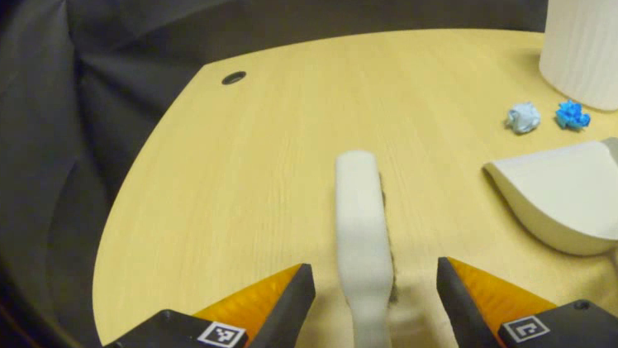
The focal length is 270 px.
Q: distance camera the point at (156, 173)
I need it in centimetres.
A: 36.7
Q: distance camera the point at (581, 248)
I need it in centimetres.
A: 12.1
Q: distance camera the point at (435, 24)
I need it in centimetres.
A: 47.5
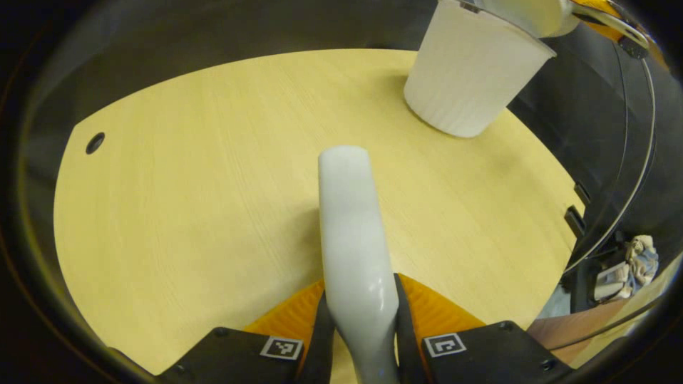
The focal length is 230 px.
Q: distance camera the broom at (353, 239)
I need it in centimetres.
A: 12.6
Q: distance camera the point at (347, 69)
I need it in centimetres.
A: 41.4
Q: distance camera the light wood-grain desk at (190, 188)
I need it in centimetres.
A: 23.9
